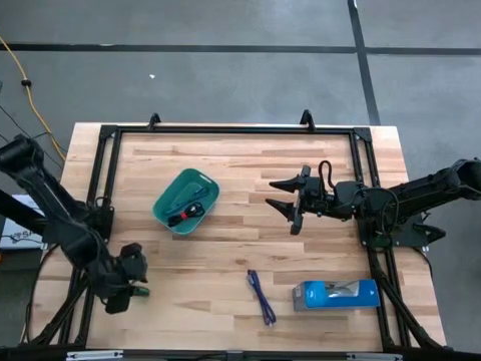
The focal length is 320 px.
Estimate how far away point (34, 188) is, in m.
0.686
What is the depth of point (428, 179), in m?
0.722
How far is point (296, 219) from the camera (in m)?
0.748
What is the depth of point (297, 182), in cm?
80.7
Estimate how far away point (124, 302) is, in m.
0.771
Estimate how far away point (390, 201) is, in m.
0.755
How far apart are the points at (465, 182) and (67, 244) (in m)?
0.914
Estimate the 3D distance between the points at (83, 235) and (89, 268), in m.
0.077
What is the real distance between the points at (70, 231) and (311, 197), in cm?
54.5
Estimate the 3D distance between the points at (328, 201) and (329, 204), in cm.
0.8
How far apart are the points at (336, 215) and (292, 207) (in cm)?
11.3
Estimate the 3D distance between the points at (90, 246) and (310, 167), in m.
0.564
